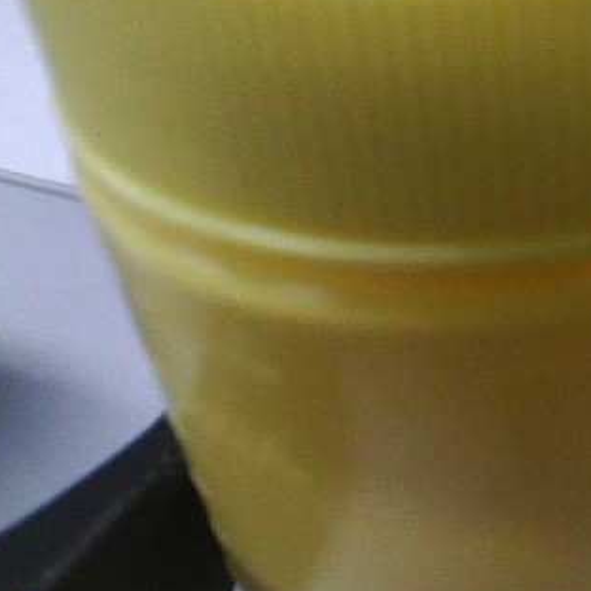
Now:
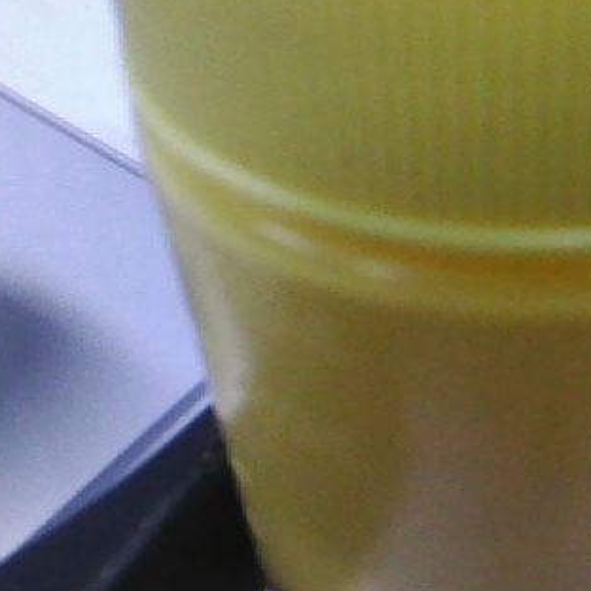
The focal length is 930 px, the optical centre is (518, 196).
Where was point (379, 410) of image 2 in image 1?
moved
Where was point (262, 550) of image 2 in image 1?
on the gripper
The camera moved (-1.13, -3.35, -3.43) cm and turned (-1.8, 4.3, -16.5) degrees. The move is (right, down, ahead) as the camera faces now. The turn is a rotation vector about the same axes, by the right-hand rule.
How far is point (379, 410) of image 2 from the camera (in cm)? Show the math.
Match in image 1: it moved, so can't triangulate
Depth by eye ≈ 6.0 cm
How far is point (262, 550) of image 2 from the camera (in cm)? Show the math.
Match in image 1: it moves with the camera, so can't triangulate
Depth by eye ≈ 8.6 cm
